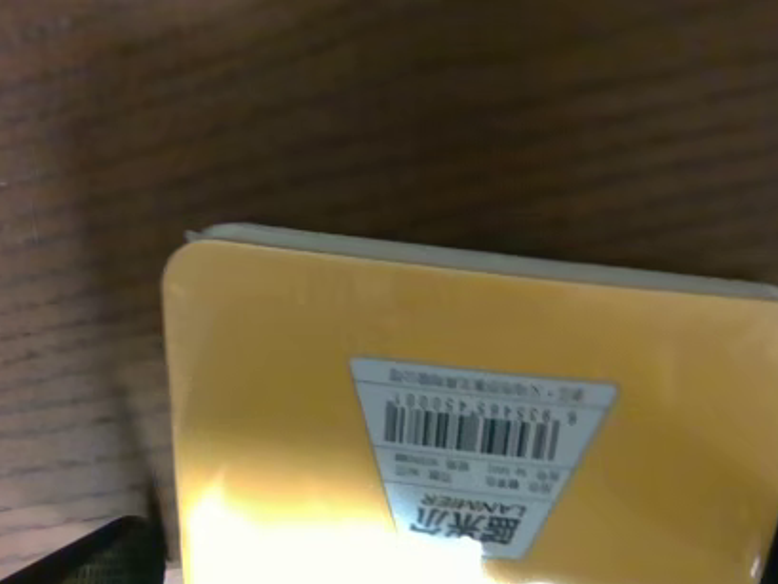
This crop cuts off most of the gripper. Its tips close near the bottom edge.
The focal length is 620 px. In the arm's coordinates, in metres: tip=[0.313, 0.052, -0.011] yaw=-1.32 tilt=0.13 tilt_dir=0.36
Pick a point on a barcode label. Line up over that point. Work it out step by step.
Barcode label: pixel (432, 428)
Where the gripper would land: (449, 566)
Gap right in the picture ≈ -0.001 m
Gap up in the picture ≈ 0.028 m
Picture right, in the arm's axes = (cos(yaw), sin(yaw)) = (cos(-1.32), sin(-1.32)) = (0.248, -0.969)
Picture up, in the arm's axes = (-sin(yaw), cos(yaw)) = (0.969, 0.248)
Move = gap right * picture right + gap up * picture up = -0.001 * (0.248, -0.969) + 0.028 * (0.969, 0.248) = (0.027, 0.008) m
New position = tip + move = (0.313, 0.052) + (0.027, 0.008) = (0.340, 0.060) m
Length of the move = sqrt(0.027^2 + 0.008^2) = 0.028 m
Lined up to begin with (within 0.02 m)? 0.028 >= 0.02, so no
